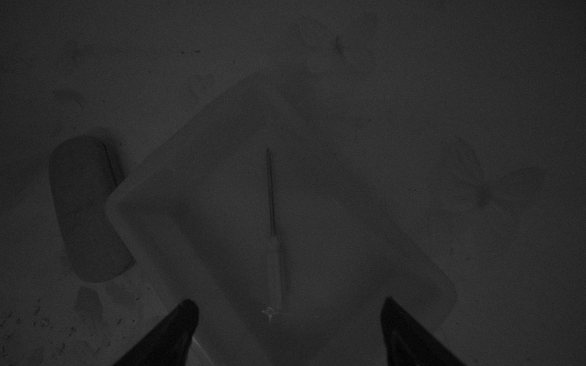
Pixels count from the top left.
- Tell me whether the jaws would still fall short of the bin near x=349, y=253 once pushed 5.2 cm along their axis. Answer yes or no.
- yes
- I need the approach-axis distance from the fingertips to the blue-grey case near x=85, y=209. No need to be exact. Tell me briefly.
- Approximately 13 cm.
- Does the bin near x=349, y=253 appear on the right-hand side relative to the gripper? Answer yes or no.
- yes
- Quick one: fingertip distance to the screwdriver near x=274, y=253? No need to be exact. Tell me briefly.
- The fingertips are 12 cm from the screwdriver near x=274, y=253.
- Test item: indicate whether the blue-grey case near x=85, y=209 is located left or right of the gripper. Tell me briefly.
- From what I can see, left.
